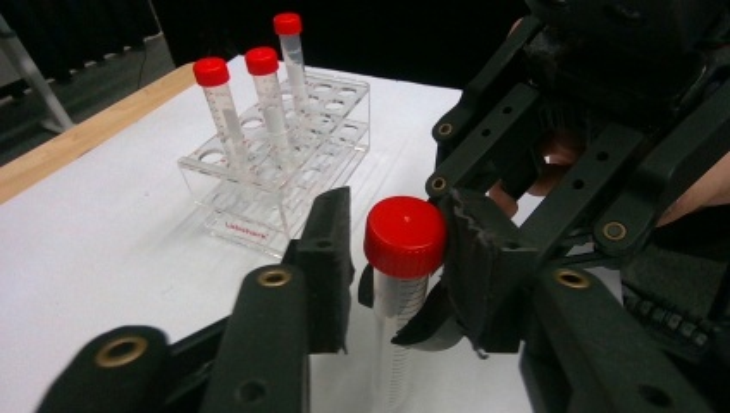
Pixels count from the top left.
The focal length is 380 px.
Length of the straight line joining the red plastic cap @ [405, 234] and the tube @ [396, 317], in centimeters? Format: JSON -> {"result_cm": 3.3}
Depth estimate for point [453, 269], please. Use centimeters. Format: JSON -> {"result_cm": 10.2}
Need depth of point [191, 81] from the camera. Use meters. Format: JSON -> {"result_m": 0.544}
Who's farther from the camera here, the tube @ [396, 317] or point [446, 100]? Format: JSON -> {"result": "point [446, 100]"}
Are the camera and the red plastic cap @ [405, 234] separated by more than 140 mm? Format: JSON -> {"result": false}
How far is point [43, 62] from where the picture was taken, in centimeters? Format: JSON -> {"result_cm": 178.2}
